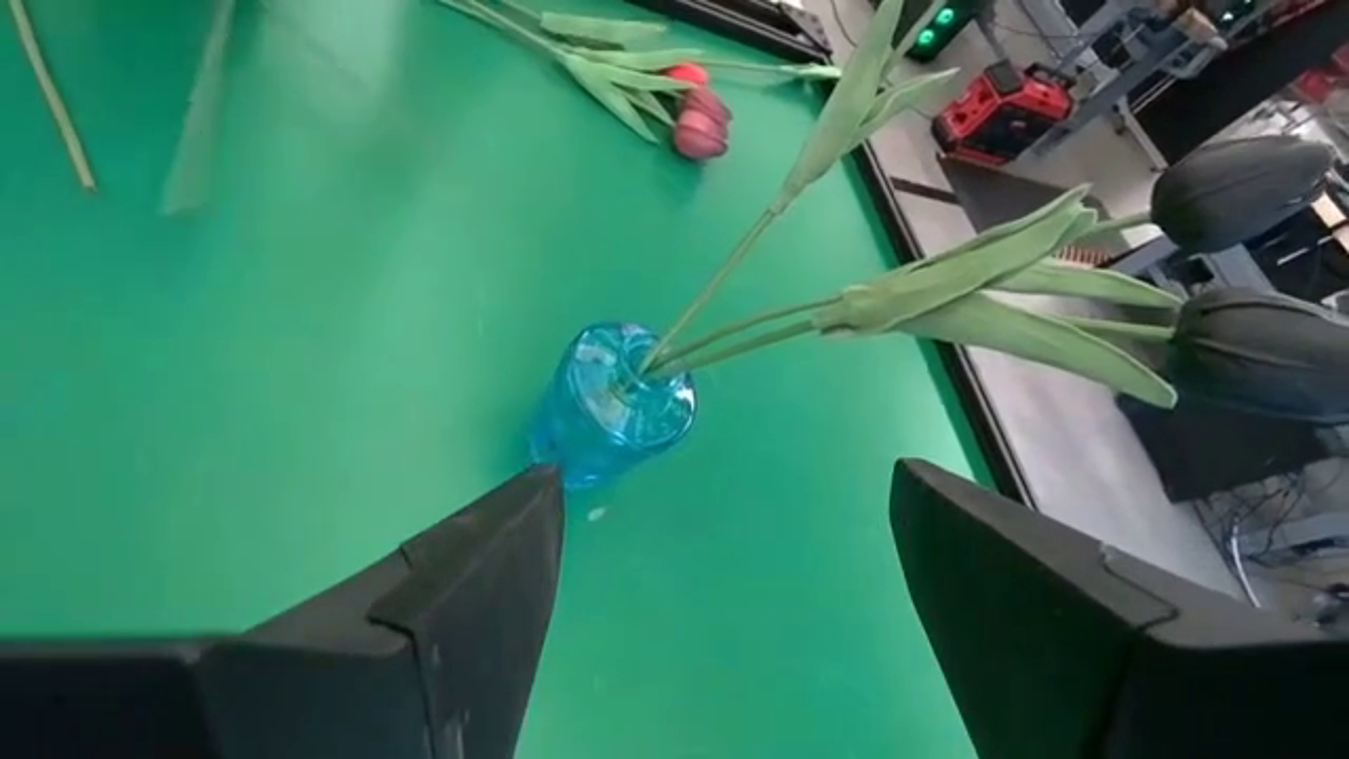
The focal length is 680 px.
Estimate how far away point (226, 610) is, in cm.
27.4
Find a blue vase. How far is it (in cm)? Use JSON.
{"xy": [616, 414], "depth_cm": 31.2}
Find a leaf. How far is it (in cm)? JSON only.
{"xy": [981, 323], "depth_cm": 22.2}
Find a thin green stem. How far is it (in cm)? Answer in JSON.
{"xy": [747, 346], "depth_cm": 27.3}
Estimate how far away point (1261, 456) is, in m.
2.282
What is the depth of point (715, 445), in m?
0.442
